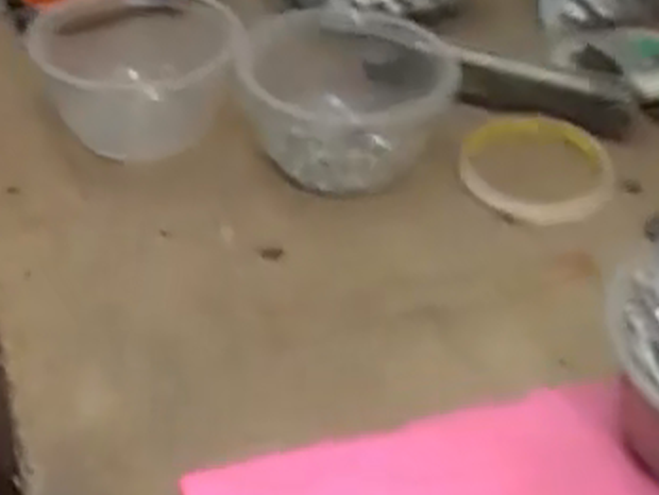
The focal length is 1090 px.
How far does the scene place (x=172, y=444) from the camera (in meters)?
0.452

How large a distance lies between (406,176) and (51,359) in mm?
217

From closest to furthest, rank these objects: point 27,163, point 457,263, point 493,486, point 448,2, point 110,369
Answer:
point 493,486
point 110,369
point 457,263
point 27,163
point 448,2

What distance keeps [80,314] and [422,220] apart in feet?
0.590

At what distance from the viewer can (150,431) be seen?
45.7 cm

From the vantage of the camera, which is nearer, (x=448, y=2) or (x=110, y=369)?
(x=110, y=369)

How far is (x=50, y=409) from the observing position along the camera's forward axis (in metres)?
0.459

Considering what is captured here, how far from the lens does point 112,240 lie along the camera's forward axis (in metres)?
0.556

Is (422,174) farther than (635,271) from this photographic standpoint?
Yes

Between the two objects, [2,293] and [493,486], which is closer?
[493,486]

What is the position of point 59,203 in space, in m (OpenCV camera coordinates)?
(-0.144, -0.024, 0.576)

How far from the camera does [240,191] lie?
57.9cm

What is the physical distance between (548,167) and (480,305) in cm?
12.6

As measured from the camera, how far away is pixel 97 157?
0.604m

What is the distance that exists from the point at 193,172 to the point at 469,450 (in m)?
0.236

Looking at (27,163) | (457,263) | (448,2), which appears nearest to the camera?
(457,263)

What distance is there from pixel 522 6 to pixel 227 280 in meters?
0.347

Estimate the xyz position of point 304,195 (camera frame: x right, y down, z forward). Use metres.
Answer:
(-0.013, -0.028, 0.580)

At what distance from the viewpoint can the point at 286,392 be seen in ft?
1.553

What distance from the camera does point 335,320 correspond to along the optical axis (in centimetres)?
50.4

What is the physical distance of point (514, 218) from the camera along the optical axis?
58.7 cm

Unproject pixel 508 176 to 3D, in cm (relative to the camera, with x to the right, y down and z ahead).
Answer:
(9.8, -3.9, 60.3)

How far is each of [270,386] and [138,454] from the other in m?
0.065
